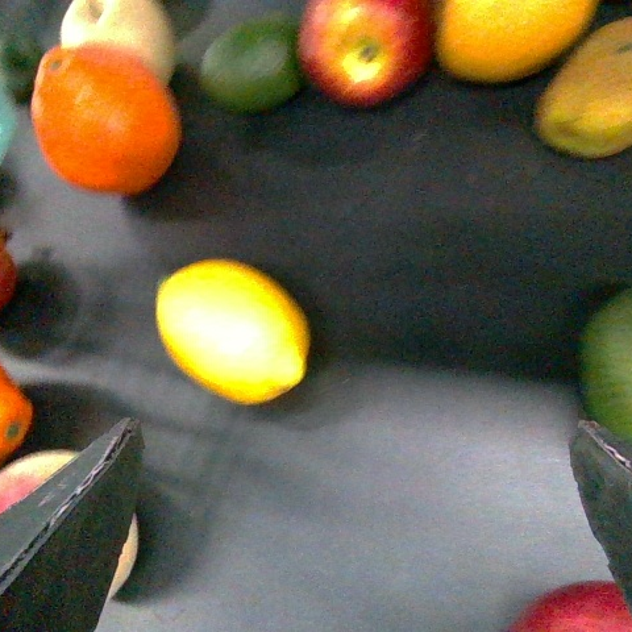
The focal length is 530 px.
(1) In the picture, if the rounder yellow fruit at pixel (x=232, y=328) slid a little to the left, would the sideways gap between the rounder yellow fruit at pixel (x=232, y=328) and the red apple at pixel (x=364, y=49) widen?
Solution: yes
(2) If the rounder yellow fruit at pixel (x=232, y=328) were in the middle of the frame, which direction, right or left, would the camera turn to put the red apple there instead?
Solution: right
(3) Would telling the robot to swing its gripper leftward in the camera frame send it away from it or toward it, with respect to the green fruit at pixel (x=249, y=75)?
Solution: toward it
